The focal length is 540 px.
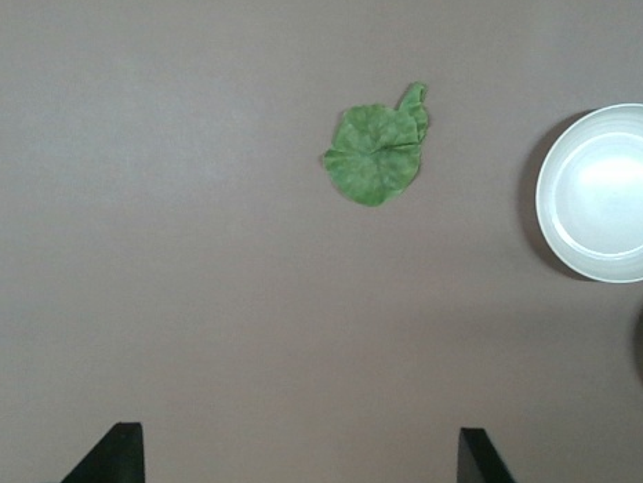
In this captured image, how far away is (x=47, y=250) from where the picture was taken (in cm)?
63.7

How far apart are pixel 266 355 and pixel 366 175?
0.798 ft

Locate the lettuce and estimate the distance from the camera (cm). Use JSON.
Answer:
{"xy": [378, 152], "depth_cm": 60.9}

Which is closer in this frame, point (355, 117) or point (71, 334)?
point (355, 117)

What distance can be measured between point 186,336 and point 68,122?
0.282m

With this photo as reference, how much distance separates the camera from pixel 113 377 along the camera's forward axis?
2.136 ft

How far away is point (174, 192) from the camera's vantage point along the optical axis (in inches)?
24.59

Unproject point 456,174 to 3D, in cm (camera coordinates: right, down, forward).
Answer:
(15.4, -7.6, 61.0)

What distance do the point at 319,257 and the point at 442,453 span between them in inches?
11.24

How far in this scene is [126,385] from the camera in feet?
2.138

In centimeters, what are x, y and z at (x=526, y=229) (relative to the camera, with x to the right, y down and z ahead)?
(23.8, -1.3, 61.4)

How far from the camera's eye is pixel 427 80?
1.972 ft

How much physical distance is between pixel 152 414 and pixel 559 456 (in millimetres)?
503

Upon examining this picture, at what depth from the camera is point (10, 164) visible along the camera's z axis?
0.628 metres

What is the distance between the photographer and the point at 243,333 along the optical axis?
64.0 cm

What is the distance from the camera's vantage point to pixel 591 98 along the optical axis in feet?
1.955

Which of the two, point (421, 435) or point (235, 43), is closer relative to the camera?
point (235, 43)

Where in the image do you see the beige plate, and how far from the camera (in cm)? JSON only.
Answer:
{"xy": [625, 191], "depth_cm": 59.6}
